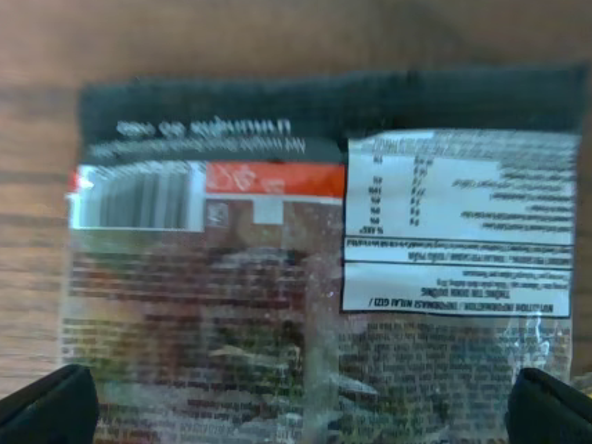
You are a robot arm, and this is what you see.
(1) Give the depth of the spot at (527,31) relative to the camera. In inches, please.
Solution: 4.0 inches
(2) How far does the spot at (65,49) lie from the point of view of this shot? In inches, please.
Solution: 4.5 inches
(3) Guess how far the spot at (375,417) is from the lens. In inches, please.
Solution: 3.5 inches
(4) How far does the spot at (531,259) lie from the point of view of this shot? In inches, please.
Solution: 3.7 inches
